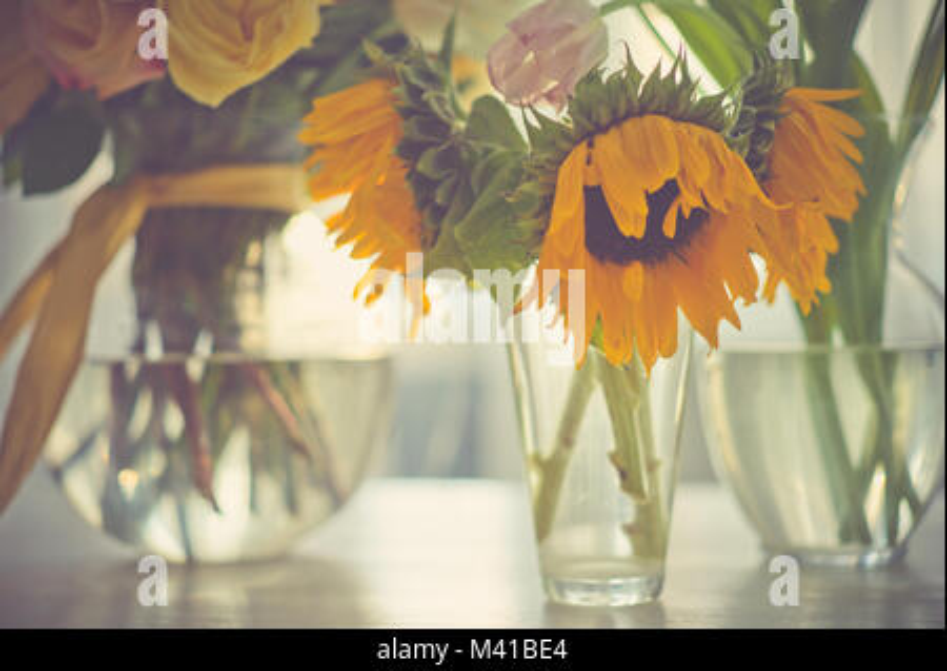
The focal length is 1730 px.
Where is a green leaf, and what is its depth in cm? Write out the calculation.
Position in the image: (495, 215)
Endpoints: (493, 268), (497, 150)
Size in the image = sqrt((497 - 493)**2 + (268 - 150)**2) = 118 px
True size ~ 5.6 cm
Depth = focal length * true size / size in the image = 1730 * 5.6 / 118 = 82.1 cm
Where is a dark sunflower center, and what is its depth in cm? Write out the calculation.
Position in the image: (653, 232)
Endpoints: (586, 232), (706, 219)
Size in the image = sqrt((706 - 586)**2 + (232 - 219)**2) = 121 px
True size ~ 5.6 cm
Depth = focal length * true size / size in the image = 1730 * 5.6 / 121 = 80.1 cm
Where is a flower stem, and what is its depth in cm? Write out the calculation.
Position in the image: (636, 455)
Endpoints: (621, 367), (655, 558)
Size in the image = sqrt((655 - 621)**2 + (558 - 367)**2) = 194 px
True size ~ 9.7 cm
Depth = focal length * true size / size in the image = 1730 * 9.7 / 194 = 86.5 cm
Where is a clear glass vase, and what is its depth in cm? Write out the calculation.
Position in the image: (222, 388)
Endpoints: (163, 552), (280, 215)
Size in the image = sqrt((280 - 163)**2 + (552 - 215)**2) = 357 px
True size ~ 20.6 cm
Depth = focal length * true size / size in the image = 1730 * 20.6 / 357 = 99.8 cm
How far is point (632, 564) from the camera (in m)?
0.870
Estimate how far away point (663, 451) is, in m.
0.870
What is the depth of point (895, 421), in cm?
95.3
